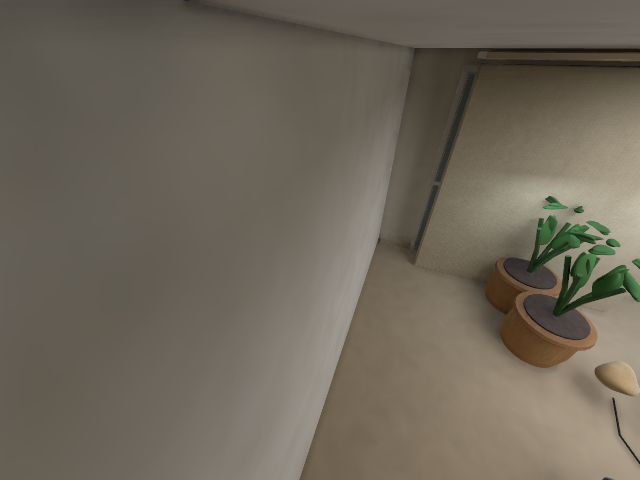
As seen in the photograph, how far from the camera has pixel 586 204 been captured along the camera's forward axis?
2576 millimetres

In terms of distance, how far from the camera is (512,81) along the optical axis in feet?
7.379

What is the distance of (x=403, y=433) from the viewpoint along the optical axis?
84.52 inches

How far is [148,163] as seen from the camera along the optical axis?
26.4 centimetres

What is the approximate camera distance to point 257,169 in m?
0.455

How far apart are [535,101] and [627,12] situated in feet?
8.943

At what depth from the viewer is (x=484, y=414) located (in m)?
2.264

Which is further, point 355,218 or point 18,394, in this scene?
point 355,218

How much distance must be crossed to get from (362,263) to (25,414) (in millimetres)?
2613

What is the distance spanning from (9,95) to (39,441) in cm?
29.9

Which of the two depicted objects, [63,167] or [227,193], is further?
[227,193]

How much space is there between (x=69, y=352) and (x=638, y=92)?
363.6 centimetres

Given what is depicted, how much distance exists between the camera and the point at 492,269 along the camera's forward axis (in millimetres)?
3385

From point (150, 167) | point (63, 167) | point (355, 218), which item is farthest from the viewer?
point (355, 218)

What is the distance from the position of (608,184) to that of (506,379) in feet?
7.225

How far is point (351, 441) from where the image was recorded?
6.891ft

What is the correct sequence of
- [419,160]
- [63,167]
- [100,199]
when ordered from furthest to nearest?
[419,160]
[100,199]
[63,167]

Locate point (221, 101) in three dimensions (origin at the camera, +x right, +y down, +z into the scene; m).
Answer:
(-0.137, -0.193, 0.339)

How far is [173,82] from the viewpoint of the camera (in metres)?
0.270

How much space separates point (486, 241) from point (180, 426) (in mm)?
3695

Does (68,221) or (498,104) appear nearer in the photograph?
(68,221)

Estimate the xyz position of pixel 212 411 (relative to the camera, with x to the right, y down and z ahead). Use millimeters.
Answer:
(-220, 352, 499)

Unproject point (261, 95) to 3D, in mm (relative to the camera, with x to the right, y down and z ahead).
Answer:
(-100, -247, 417)
